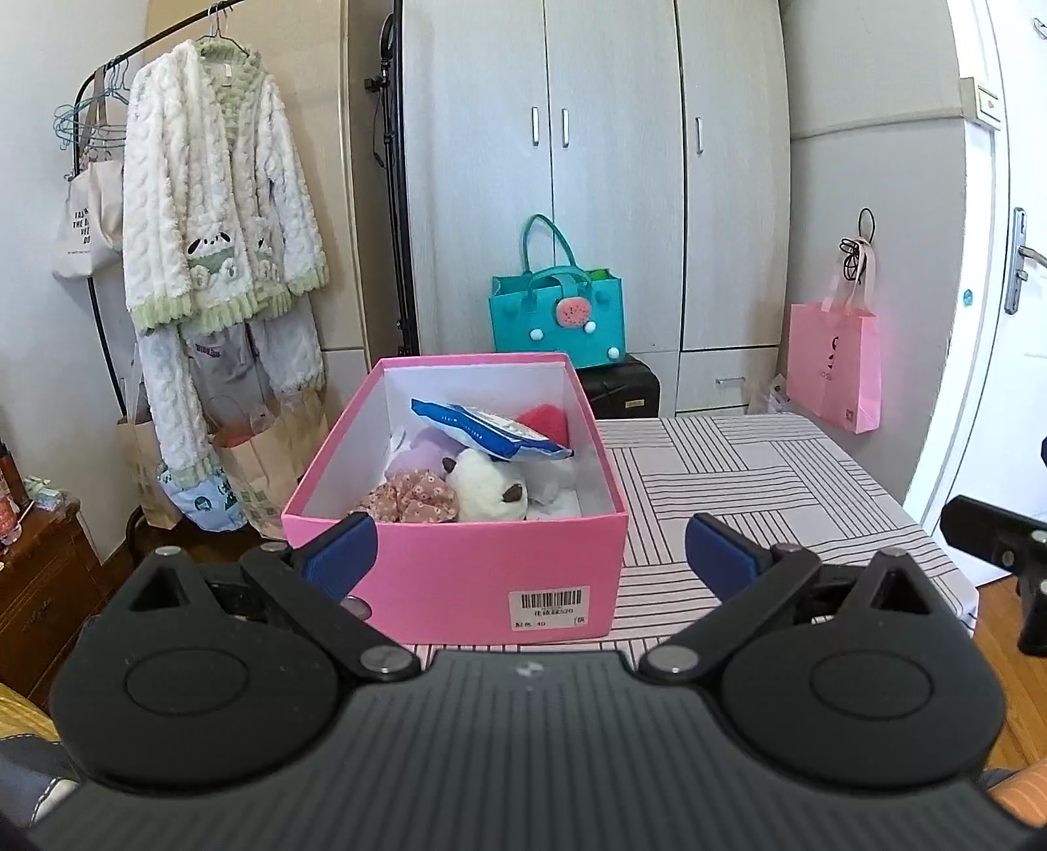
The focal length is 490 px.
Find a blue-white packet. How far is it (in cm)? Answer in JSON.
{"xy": [489, 433], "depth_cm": 38.5}
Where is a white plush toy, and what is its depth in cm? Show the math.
Location: (492, 491)
Edges: (451, 487), (523, 482)
Apparent span = √((523 − 451)² + (487 − 482)²) = 72 px
Physical span ≈ 5.8 cm
Distance from the camera = focal length × physical span ÷ apparent span = 490 × 5.8 ÷ 72 = 39.5 cm
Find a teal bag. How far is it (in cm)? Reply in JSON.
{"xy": [561, 308], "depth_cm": 101.8}
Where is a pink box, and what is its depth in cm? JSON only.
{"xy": [449, 583], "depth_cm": 27.3}
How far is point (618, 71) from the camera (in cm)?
98.9
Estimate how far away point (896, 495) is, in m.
0.827
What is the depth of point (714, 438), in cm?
56.4
